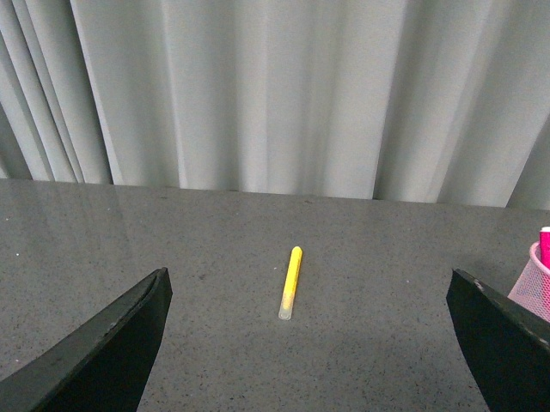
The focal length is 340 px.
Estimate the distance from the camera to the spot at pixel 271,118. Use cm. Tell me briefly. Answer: Looks like 60.4 centimeters.
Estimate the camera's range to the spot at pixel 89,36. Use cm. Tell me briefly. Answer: 54.2 centimeters, roughly.
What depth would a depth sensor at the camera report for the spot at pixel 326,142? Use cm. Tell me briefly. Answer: Depth: 64.2 centimeters.
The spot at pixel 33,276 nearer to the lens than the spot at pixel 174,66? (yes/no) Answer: Yes.
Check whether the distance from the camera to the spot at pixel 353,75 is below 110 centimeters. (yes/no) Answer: Yes.
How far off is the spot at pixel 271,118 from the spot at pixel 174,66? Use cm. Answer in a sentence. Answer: I get 18.2 centimeters.
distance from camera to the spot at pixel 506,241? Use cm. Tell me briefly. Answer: Roughly 58.4 centimeters from the viewpoint.
